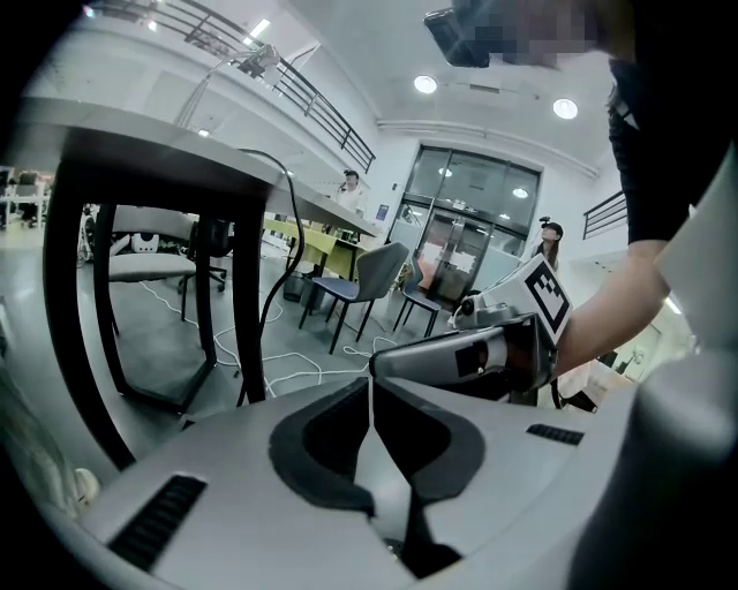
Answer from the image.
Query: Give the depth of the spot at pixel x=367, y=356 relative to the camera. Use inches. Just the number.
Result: 48.4
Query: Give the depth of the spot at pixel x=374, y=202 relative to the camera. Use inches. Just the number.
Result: 185.9
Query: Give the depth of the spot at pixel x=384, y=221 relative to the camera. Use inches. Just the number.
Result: 183.1
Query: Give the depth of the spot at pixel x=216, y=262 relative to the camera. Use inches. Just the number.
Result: 74.8
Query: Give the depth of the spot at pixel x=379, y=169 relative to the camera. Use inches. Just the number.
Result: 179.5
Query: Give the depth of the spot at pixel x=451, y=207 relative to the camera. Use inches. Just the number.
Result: 159.4
